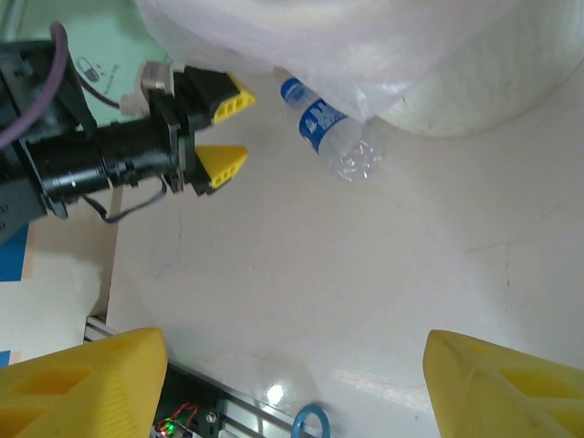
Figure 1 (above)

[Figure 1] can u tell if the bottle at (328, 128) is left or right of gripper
Right.
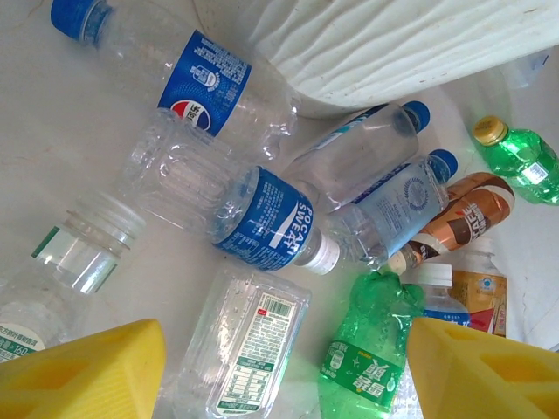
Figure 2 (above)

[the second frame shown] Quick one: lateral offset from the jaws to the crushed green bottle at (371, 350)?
Roughly 6.8 centimeters right for the crushed green bottle at (371, 350).
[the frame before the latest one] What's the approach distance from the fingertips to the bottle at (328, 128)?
29.8 centimeters forward.
